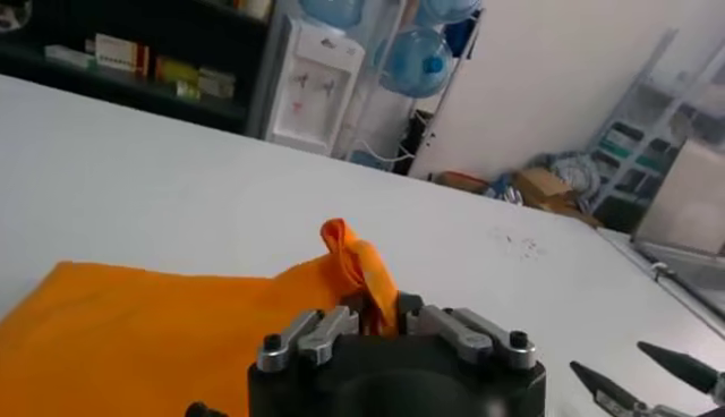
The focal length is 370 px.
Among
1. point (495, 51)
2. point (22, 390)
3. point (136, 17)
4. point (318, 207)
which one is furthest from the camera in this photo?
point (495, 51)

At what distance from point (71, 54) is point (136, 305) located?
5.133 ft

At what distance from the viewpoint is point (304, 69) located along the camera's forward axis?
1413 mm

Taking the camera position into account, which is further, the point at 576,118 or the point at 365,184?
the point at 576,118

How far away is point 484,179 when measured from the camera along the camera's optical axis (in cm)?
239.2

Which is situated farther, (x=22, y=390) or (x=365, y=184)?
(x=365, y=184)

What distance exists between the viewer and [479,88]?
201.6 centimetres

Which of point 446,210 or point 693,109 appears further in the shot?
point 693,109

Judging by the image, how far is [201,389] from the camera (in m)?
0.240

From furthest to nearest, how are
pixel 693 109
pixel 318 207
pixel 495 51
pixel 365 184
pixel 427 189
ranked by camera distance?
pixel 693 109 → pixel 495 51 → pixel 427 189 → pixel 365 184 → pixel 318 207

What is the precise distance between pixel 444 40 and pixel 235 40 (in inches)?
35.14

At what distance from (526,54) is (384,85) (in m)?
0.867

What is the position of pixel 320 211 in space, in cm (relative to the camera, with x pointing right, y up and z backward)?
(-5.6, 0.4, -48.7)

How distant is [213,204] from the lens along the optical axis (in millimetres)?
417

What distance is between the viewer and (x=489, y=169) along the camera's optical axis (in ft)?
7.720

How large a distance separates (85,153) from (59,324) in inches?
9.59

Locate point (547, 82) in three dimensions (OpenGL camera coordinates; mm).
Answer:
(1038, 742, -2084)

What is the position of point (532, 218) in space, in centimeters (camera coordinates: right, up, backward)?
(35.1, -0.7, -76.8)

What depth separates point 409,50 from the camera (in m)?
1.492

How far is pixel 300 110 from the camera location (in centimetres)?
152.3

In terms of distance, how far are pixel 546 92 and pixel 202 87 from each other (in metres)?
1.821

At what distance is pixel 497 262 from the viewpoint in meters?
0.552

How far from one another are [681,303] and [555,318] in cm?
39.5
